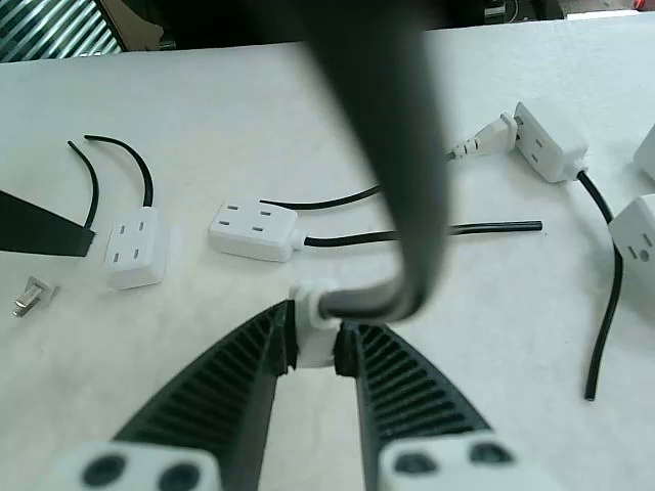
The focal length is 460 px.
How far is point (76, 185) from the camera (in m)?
0.33
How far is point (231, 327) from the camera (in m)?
0.25
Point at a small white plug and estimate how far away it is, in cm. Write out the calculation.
Position in the image: (137, 250)
Edges: (136, 211), (136, 286)
Apparent size = 286 - 211 = 75 px
True size ~ 4.6 cm
Distance = focal length * true size / apparent size = 460 * 4.6 / 75 = 28.2 cm
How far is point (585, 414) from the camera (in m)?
0.20
